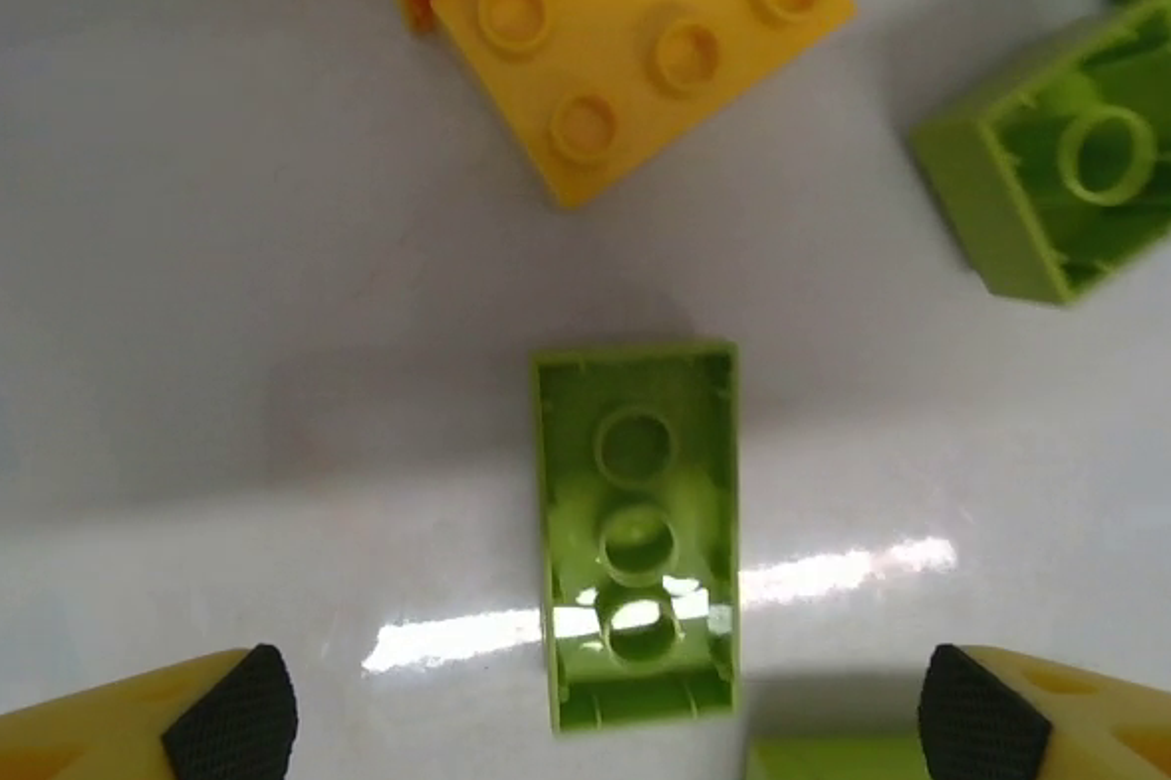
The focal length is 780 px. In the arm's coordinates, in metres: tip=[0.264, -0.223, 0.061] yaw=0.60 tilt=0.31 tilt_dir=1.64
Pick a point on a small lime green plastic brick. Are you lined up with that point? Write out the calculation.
Small lime green plastic brick: pixel (638, 421)
Where the gripper would land: (571, 574)
Error right in the picture ≈ 0.011 m
Error up in the picture ≈ 0.025 m
Picture right, in the arm's axes = (cos(yaw), sin(yaw)) = (cos(0.60), sin(0.60)) = (0.825, 0.565)
Picture up, in the arm's axes = (-sin(yaw), cos(yaw)) = (-0.565, 0.825)
Move = error right × picture right + error up × picture up = 0.011 × (0.825, 0.565) + 0.025 × (-0.565, 0.825) = (-0.005, 0.027) m
Goal = tip + move = (0.264, -0.223) + (-0.005, 0.027) = (0.259, -0.196) m
Length of the move = √((-0.005)² + 0.027²) = 0.027 m
Lined up (within 0.02 m)? 0.027 ≥ 0.02, so no
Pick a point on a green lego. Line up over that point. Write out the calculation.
Green lego: pixel (1082, 153)
Where the gripper would land: (571, 574)
Error right in the picture ≈ 0.076 m
Error up in the picture ≈ 0.065 m
Picture right, in the arm's axes = (cos(yaw), sin(yaw)) = (cos(0.60), sin(0.60)) = (0.825, 0.565)
Picture up, in the arm's axes = (-sin(yaw), cos(yaw)) = (-0.565, 0.825)
Move = error right × picture right + error up × picture up = 0.076 × (0.825, 0.565) + 0.065 × (-0.565, 0.825) = (0.026, 0.097) m
Goal = tip + move = (0.264, -0.223) + (0.026, 0.097) = (0.290, -0.126) m
Length of the move = √(0.026² + 0.097²) = 0.100 m
Lined up before the move (within 0.02 m)? 0.100 ≥ 0.02, so no
